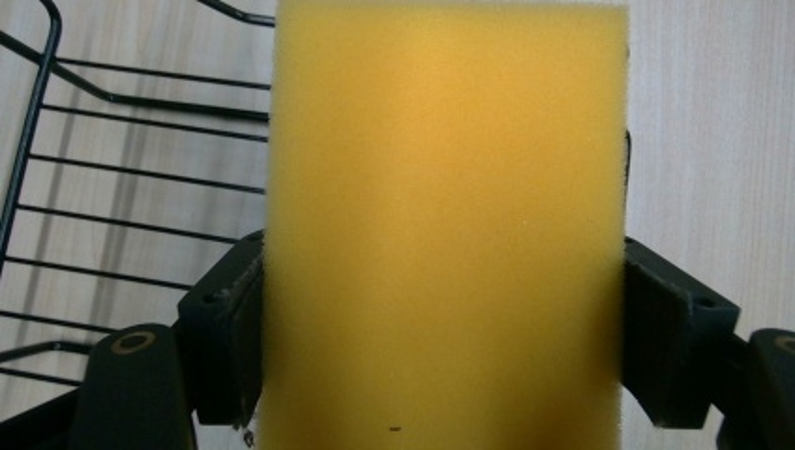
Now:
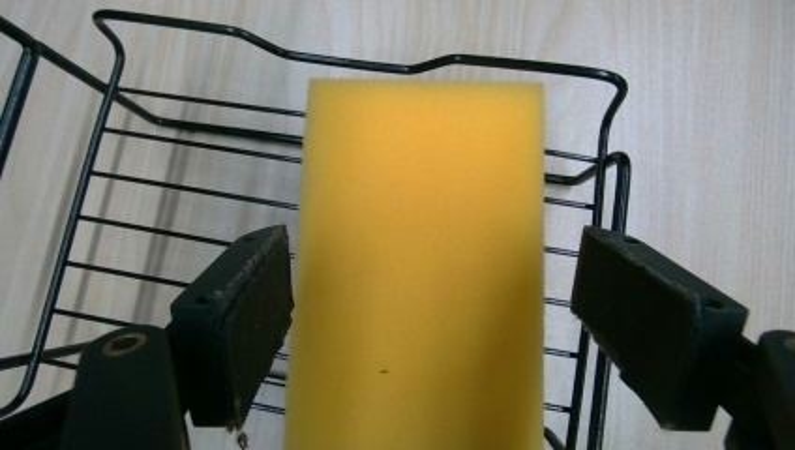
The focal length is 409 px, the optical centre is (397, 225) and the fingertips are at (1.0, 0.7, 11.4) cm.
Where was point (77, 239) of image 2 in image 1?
[19, 231]
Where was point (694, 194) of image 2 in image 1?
[691, 193]
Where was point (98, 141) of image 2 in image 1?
[35, 119]
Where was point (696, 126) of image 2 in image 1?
[695, 118]
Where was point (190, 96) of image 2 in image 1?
[145, 68]
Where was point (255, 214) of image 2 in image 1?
[222, 200]
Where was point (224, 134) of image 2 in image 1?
[185, 111]
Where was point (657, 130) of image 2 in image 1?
[655, 119]
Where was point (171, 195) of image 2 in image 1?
[128, 181]
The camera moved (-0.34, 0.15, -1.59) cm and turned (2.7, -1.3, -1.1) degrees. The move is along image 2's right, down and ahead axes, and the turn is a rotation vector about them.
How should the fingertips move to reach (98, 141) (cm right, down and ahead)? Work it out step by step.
Same point in image 1: (35, 119)
Lens distortion: small
Without the rotation = (35, 119) rotated by (-2.7, 1.3, 1.1) degrees = (57, 135)
Shift in x = 57 − 98 = -41 px
Pixels from centre = 57 − 397 = -340 px
Depth = (focal length × move right − pixels from centre × move ahead) / shift = (409 × (-0.34) − (-340) × (-1.59)) / (-41) = (-139.06 − 540.6) / (-41) = -679.66 / (-41) = 16.6 cm
Right of the camera ≈ -12.3 cm
Down from the camera ≈ -3.5 cm
Offset = (right, down, depth) − fingertips = (-12.3, -3.5, 16.6) − (1.0, 0.7, 11.4) = (-13.3, -4.2, 5.2) cm
Between the fingers? no
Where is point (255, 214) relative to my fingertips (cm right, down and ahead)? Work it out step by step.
Same point in image 1: (222, 200)
Lens distortion: small
Without the rotation = (222, 200) rotated by (-2.7, 1.3, 1.1) degrees = (234, 216)
Shift in x = 234 − 255 = -21 px
Pixels from centre = 234 − 397 = -163 px
Depth = (focal length × move right − pixels from centre × move ahead) / shift = (409 × (-0.34) − (-163) × (-1.59)) / (-21) = (-139.06 − 259.17) / (-21) = -398.23 / (-21) = 19.0 cm
Right of the camera = (x − centre x) × depth / focal length = (255 − 397) × 19.0 / 409 = -6.6 cm
Down from the camera = (y − centre y) × depth / focal length = (214 − 225) × 19.0 / 409 = -0.5 cm
Offset = (right, down, depth) − fingertips = (-6.6, -0.5, 19.0) − (1.0, 0.7, 11.4) = (-7.6, -1.2, 7.6) cm
Between the fingers? no
